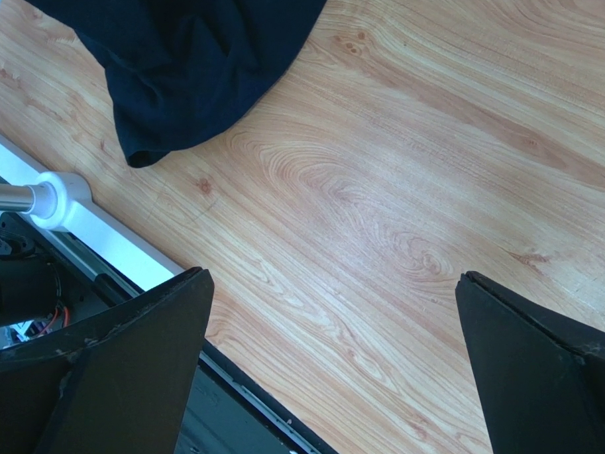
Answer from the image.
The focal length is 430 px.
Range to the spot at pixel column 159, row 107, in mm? 370
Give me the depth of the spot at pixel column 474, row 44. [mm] 273
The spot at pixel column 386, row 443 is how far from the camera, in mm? 312
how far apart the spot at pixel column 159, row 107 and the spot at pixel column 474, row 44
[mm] 254
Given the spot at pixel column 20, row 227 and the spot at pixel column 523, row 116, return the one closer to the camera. spot at pixel column 523, row 116
